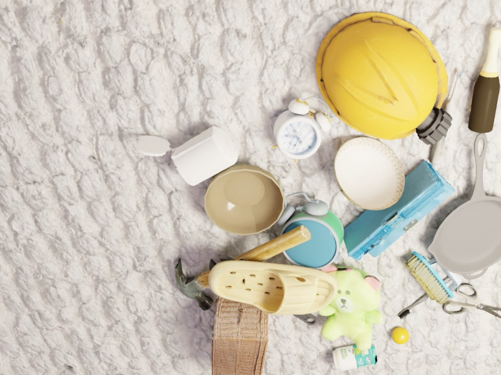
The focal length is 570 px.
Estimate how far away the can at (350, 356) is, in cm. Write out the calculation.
Opposite edges: (333, 360), (376, 352)
Real size across the view ≈ 10.4 cm
Size in pixels = √((376 − 333)² + (360 − 352)²) = 44 px
Distance from the camera = focal length × real size / size in pixels = 570 × 10.4 / 44 = 134.7 cm
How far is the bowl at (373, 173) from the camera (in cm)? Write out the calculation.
Opposite edges: (368, 137), (368, 210)
Real size across the view ≈ 13.8 cm
Size in pixels = 210 − 137 = 73 px
Distance from the camera = focal length × real size / size in pixels = 570 × 13.8 / 73 = 107.8 cm
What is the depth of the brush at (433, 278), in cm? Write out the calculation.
Opposite edges: (410, 253), (447, 301)
Real size across the view ≈ 13.2 cm
Size in pixels = √((447 − 410)² + (301 − 253)²) = 61 px
Distance from the camera = focal length × real size / size in pixels = 570 × 13.2 / 61 = 123.3 cm
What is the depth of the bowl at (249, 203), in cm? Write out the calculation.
Opposite edges: (204, 199), (284, 199)
Real size across the view ≈ 15.4 cm
Size in pixels = 284 − 204 = 80 px
Distance from the camera = focal length × real size / size in pixels = 570 × 15.4 / 80 = 109.7 cm
